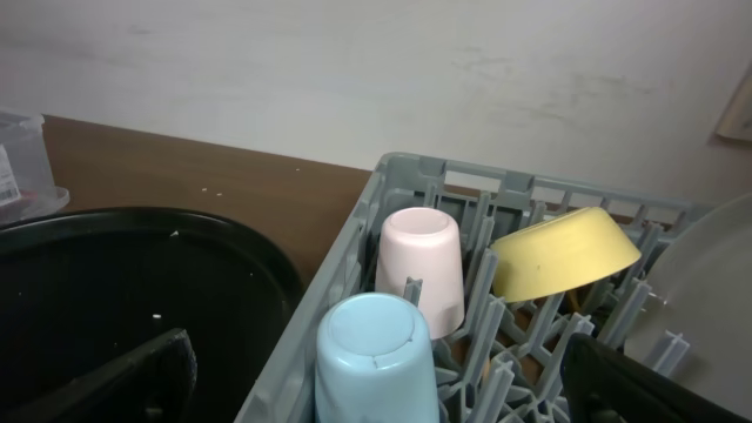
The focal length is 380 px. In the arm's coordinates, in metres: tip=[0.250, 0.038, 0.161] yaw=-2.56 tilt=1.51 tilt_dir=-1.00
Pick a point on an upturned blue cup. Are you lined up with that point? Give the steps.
Upturned blue cup: at (376, 354)
Where the gripper would land if lowered vertically: below the picture
Offset right in the picture ~ 0.008 m
Offset up in the picture ~ 0.058 m
Picture right, in the arm's axes = (cos(yaw), sin(yaw)) = (cos(-2.56), sin(-2.56)) = (-0.836, -0.549)
Picture up, in the arm's axes = (-sin(yaw), cos(yaw)) = (0.549, -0.836)
Move = offset right * picture right + offset up * picture up = 0.008 * (-0.836, -0.549) + 0.058 * (0.549, -0.836) = (0.025, -0.053) m
New position = tip + move = (0.250, 0.038) + (0.025, -0.053) = (0.275, -0.015) m
Length of the move = sqrt(0.025**2 + (-0.053)**2) = 0.059 m
Lined up (within 0.02 m)? 0.059 >= 0.02, so no
